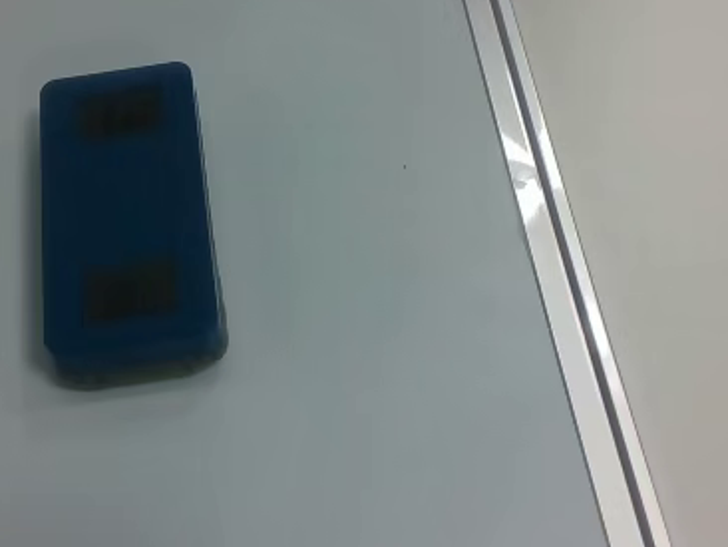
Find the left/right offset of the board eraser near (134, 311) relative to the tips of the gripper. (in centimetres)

3.8 cm to the left

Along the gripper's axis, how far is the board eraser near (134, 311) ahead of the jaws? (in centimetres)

~23.8 cm

